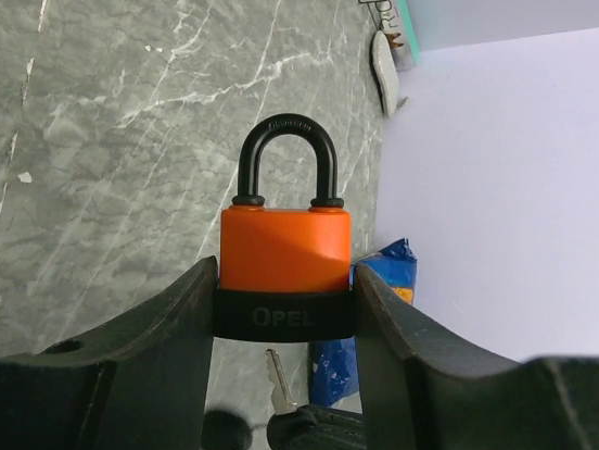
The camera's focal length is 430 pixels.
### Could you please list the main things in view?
orange padlock, key, blue plastic packet, black gripper fingers, grey marbled surface, white wall

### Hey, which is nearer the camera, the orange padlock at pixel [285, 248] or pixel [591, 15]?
The orange padlock at pixel [285, 248] is closest.

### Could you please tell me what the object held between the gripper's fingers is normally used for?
locking things securely

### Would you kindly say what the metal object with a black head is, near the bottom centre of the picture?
a key

